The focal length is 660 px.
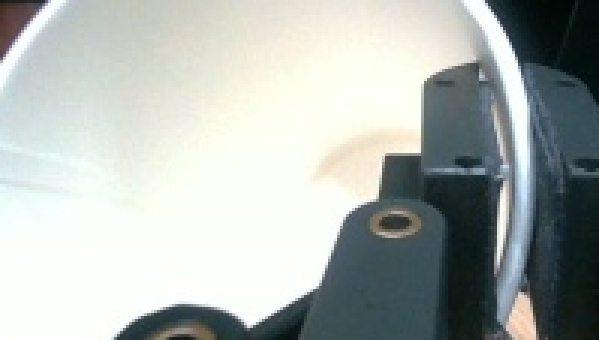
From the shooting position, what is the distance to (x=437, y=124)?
0.081 meters

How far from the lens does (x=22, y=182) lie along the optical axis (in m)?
0.112

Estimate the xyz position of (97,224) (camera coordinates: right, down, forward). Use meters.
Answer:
(-0.034, 0.009, 0.126)

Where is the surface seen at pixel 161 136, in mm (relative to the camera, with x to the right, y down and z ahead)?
(-26, -7, 134)

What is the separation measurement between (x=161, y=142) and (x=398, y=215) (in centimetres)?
7.4

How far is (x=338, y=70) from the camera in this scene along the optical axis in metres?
0.135

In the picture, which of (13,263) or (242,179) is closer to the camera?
(13,263)

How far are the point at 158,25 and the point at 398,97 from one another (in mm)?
50

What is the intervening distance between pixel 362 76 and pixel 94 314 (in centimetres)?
6.4

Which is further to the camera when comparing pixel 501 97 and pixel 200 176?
pixel 200 176

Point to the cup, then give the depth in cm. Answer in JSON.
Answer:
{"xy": [200, 124], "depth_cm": 13.9}

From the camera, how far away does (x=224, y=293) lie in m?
0.150

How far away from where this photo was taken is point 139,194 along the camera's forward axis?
136 millimetres

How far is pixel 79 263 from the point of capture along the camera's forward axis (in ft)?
0.386

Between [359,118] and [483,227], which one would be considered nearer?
[483,227]

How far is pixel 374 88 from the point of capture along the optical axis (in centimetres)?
13.7

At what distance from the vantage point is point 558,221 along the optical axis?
0.234ft

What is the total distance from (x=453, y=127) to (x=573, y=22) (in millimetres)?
1538
